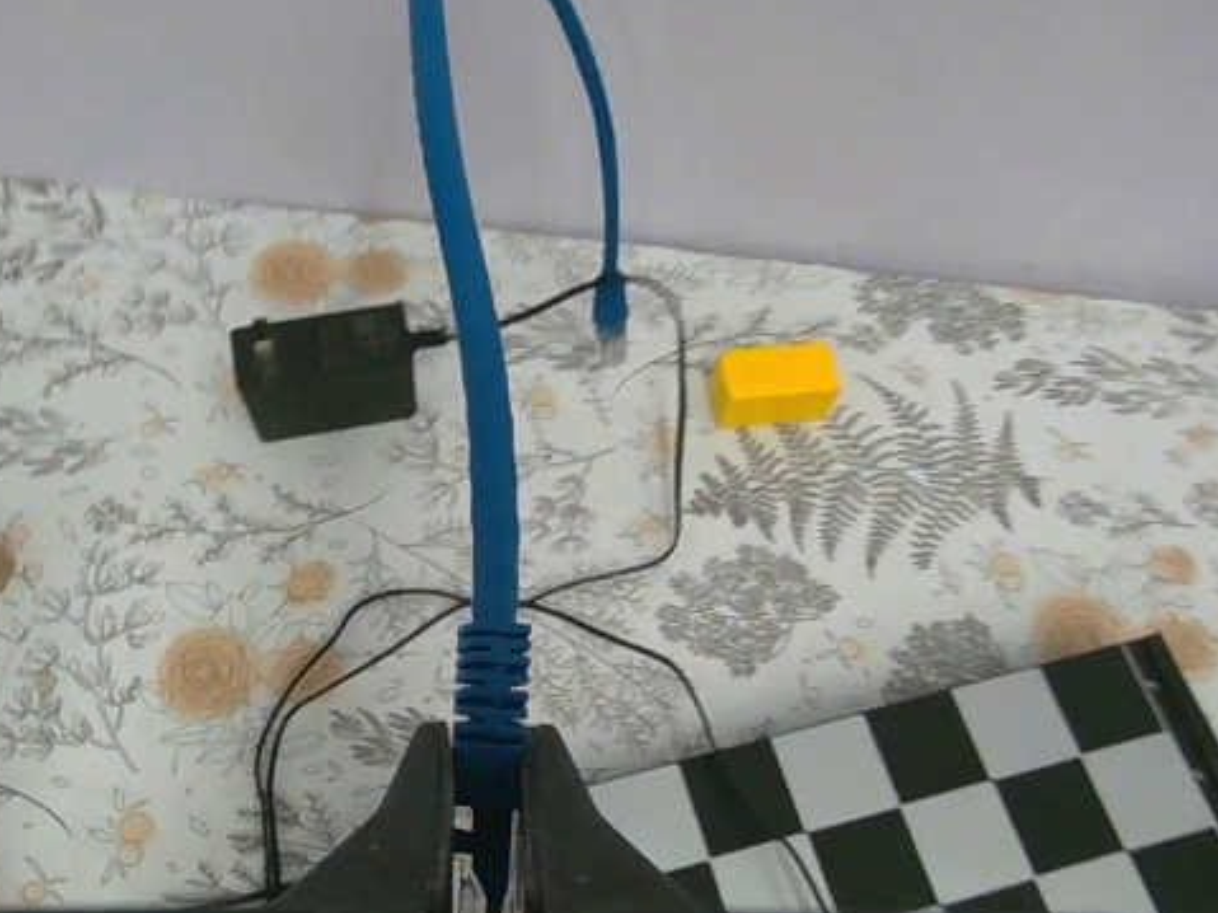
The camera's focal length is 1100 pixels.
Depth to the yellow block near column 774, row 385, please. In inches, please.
18.5

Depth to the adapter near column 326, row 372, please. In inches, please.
17.6

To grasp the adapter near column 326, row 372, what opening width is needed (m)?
0.047

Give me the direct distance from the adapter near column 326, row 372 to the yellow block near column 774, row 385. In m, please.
0.190

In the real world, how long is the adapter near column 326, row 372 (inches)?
2.8

